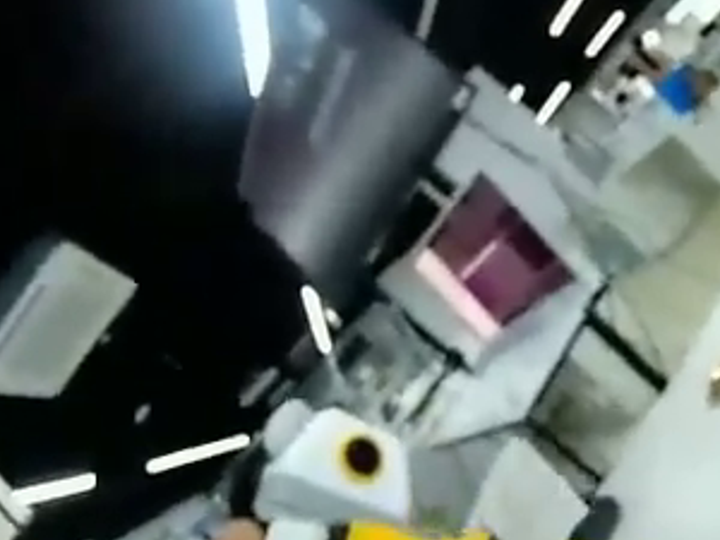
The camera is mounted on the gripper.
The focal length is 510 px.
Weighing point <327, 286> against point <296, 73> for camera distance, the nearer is point <296, 73>.
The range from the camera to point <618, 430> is 185 centimetres.
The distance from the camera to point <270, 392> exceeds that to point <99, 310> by 293 centimetres.
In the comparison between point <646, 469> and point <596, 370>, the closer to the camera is point <646, 469>.
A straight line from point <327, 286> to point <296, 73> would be 45 centimetres long.
